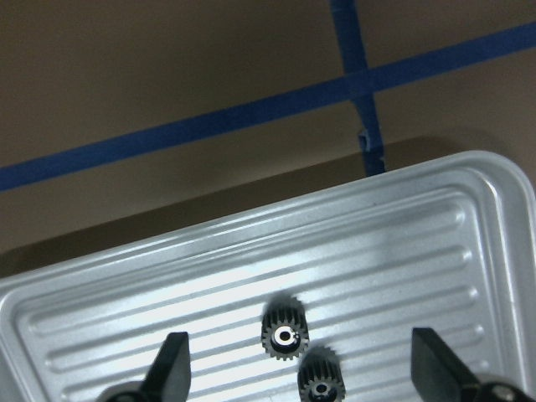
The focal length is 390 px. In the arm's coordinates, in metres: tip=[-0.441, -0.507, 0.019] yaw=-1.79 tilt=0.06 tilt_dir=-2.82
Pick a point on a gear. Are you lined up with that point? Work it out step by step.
Gear: at (286, 334)
Where the gripper would land: (295, 325)
Error right in the image ≈ -0.004 m
Error up in the image ≈ -0.006 m
Image right, in the arm's axes = (cos(yaw), sin(yaw)) = (cos(-1.79), sin(-1.79)) = (-0.217, -0.976)
Image up, in the arm's axes = (-sin(yaw), cos(yaw)) = (0.976, -0.217)
Move = error right * image right + error up * image up = -0.004 * (-0.217, -0.976) + (-0.006) * (0.976, -0.217) = (-0.005, 0.005) m
Target = tip + move = (-0.441, -0.507) + (-0.005, 0.005) = (-0.446, -0.502) m
Distance to move = sqrt((-0.005)^2 + 0.005^2) = 0.007 m
Lined up (within 0.02 m)? 0.007 < 0.02, so yes
